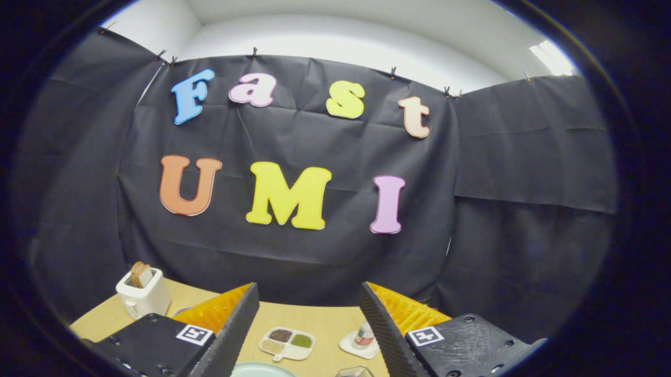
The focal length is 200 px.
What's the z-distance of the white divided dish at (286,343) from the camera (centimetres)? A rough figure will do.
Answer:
That's 42 cm.
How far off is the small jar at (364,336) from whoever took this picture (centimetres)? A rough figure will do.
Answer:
It's 42 cm away.
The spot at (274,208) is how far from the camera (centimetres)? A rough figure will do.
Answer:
80 cm.
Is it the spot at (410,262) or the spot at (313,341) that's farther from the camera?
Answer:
The spot at (410,262), I'd say.
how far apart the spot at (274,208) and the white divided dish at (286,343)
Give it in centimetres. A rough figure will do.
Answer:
My estimate is 59 cm.
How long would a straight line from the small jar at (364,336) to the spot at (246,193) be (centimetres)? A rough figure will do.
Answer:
approx 74 cm
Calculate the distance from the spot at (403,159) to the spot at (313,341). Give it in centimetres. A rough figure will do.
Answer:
Around 95 cm.
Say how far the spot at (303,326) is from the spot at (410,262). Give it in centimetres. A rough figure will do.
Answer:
Roughly 61 cm.
